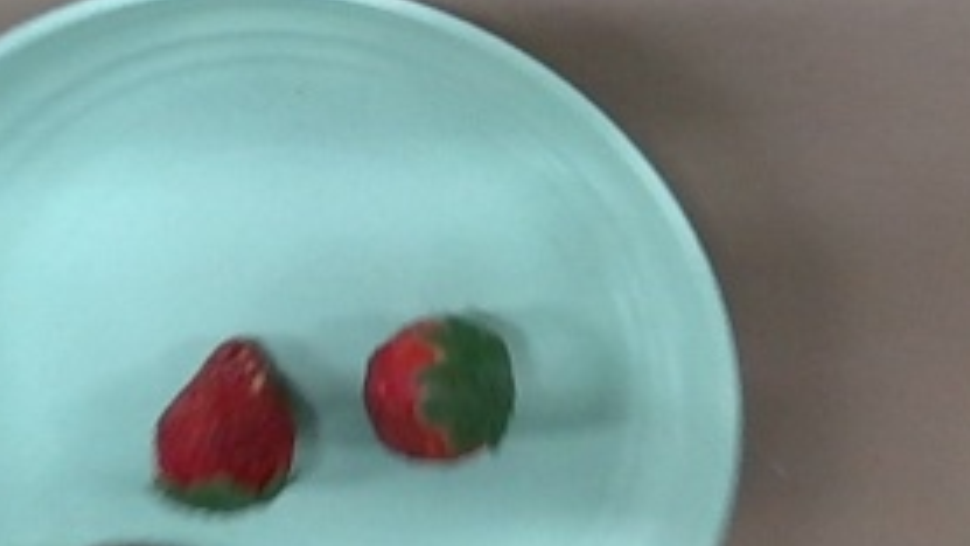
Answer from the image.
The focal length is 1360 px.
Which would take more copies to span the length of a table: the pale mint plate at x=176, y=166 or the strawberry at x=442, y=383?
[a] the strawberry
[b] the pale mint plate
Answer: [a] the strawberry
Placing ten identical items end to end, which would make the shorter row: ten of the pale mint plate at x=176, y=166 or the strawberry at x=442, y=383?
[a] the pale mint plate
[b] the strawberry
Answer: [b] the strawberry
